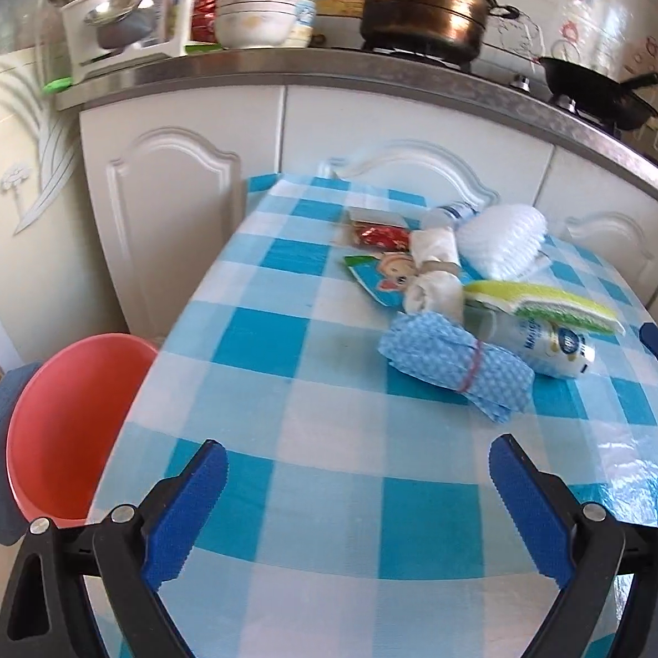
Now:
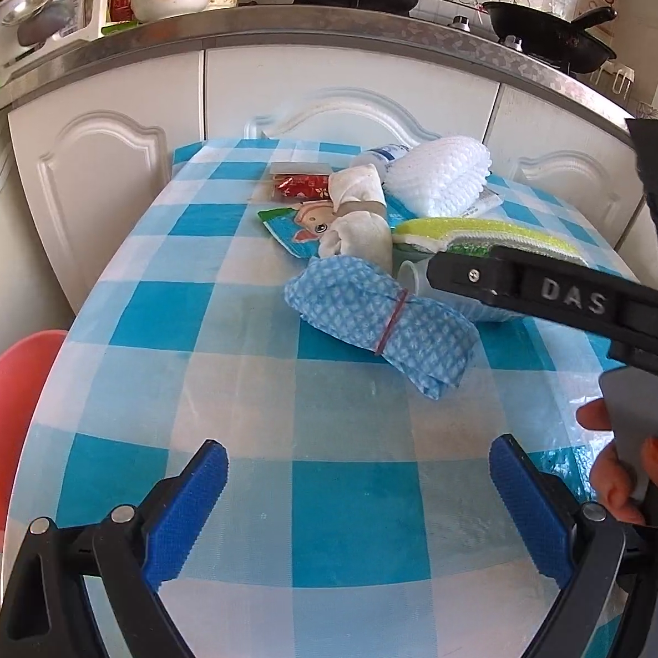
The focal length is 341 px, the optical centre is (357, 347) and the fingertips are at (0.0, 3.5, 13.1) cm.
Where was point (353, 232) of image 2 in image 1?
[436, 290]
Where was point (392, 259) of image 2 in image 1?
[464, 314]
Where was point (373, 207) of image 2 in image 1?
[450, 268]
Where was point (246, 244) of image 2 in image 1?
[334, 286]
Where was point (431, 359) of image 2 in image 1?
[505, 392]
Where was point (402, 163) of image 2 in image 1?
[471, 225]
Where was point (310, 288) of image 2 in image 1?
[408, 340]
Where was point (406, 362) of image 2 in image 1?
[484, 396]
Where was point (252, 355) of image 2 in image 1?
[349, 387]
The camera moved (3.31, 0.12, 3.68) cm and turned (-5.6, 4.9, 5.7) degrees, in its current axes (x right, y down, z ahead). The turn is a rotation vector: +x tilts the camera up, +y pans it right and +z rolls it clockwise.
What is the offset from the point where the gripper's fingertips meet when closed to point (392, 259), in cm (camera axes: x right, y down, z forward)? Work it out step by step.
Match in image 1: (464, 314)
Lens distortion: too large to triangulate
Depth by eye: about 20.4 cm
Right of the camera: about 2.2 cm
Down from the camera: about -5.4 cm
From the fingertips = (right, down, depth) - fingertips = (2.2, -5.4, 20.4) - (0.0, 3.5, 13.1) = (2.2, -8.9, 7.3) cm
Would the fingertips close on that exact spot? no
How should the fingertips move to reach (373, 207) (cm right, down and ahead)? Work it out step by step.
Match in image 1: (450, 268)
Lens distortion: too large to triangulate
Depth by eye: about 21.4 cm
Right of the camera: about 1.0 cm
Down from the camera: about -9.4 cm
From the fingertips = (right, down, depth) - fingertips = (1.0, -9.4, 21.4) - (0.0, 3.5, 13.1) = (1.0, -12.9, 8.3) cm
Would the fingertips close on that exact spot? no
